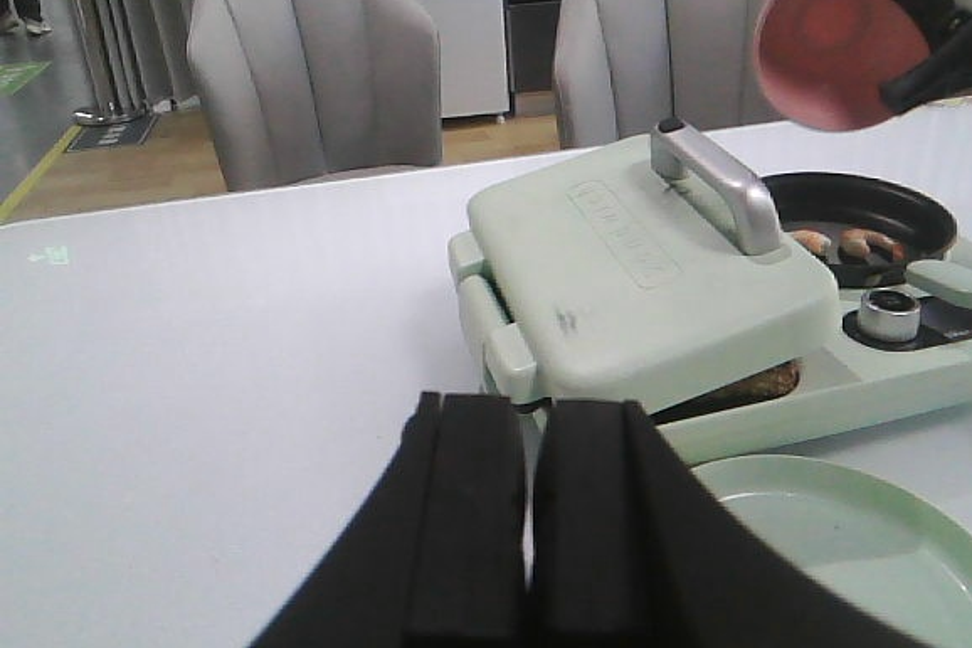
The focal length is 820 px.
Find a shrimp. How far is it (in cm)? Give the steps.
Position in the image: (858, 241)
Endpoints: (839, 241), (901, 246)
Span in the image = √((901 - 839)² + (246 - 241)²) = 62 px
Physical span ≈ 4.4 cm
Depth = focal length · physical span / span in the image = 820 · 4.4 / 62 = 58.2 cm
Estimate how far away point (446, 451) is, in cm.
10.0
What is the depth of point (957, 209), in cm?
79.3
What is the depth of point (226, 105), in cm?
156.9
